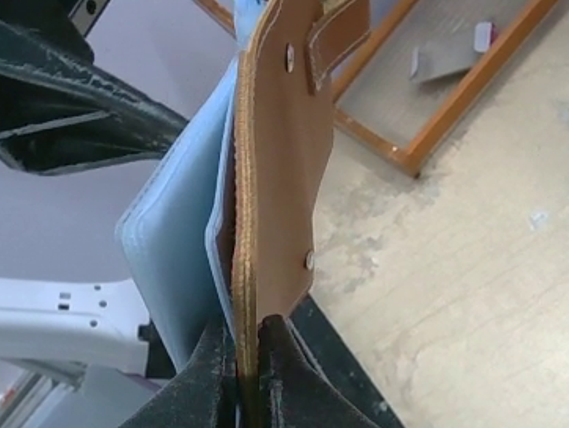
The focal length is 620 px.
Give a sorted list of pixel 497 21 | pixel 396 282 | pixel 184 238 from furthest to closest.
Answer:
pixel 497 21 → pixel 396 282 → pixel 184 238

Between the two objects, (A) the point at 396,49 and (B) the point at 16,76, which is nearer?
(B) the point at 16,76

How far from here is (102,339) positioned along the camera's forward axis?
45.8cm

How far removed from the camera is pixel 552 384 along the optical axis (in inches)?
15.93

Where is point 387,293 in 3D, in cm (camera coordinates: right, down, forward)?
(8.9, 6.9, 53.8)

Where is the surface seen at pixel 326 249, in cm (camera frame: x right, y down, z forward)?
(4.1, 3.6, 61.9)

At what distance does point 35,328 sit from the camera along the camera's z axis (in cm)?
44.7

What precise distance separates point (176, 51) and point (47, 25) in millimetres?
475

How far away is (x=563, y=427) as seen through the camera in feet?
1.265

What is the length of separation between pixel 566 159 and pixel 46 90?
0.405m

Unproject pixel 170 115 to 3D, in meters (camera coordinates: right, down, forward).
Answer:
(-0.036, -0.031, 0.198)

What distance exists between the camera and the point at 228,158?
0.131 m

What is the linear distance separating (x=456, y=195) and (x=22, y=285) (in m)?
0.364

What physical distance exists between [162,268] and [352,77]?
0.608 m

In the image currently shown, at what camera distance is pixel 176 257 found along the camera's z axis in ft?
0.412

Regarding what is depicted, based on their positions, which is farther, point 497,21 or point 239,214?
point 497,21

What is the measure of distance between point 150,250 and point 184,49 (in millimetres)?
612

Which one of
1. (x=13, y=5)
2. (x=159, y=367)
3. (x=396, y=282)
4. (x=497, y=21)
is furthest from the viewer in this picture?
(x=497, y=21)

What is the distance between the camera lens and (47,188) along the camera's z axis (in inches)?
27.92

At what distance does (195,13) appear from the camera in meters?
0.682

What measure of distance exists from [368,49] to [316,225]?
0.679 ft

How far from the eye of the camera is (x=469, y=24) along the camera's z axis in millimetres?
624
